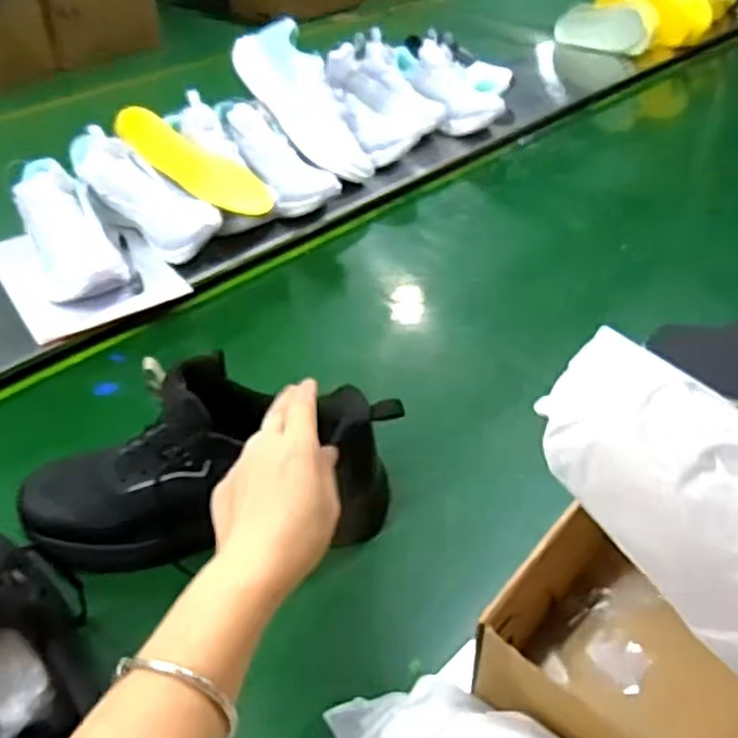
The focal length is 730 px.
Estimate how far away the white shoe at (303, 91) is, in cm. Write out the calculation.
Opposite edges: (253, 32), (363, 183)
Physical size across the view ≈ 25.9 cm
Apparent size = √((363 − 253)² + (183 − 32)²) = 187 px
Distance = focal length × physical size / apparent size = 730 × 25.9 / 187 = 101.1 cm
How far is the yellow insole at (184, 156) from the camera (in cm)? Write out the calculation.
Opposite edges: (114, 120), (270, 213)
Physical size across the view ≈ 23.9 cm
Apparent size = √((270 − 114)² + (213 − 120)²) = 182 px
Distance = focal length × physical size / apparent size = 730 × 23.9 / 182 = 95.9 cm
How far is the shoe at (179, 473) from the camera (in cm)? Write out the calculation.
Opposite edges: (16, 510), (386, 468)
Physical size across the view ≈ 31.3 cm
Apparent size = √((386 − 16)² + (510 − 468)²) = 372 px
Distance = focal length × physical size / apparent size = 730 × 31.3 / 372 = 61.4 cm
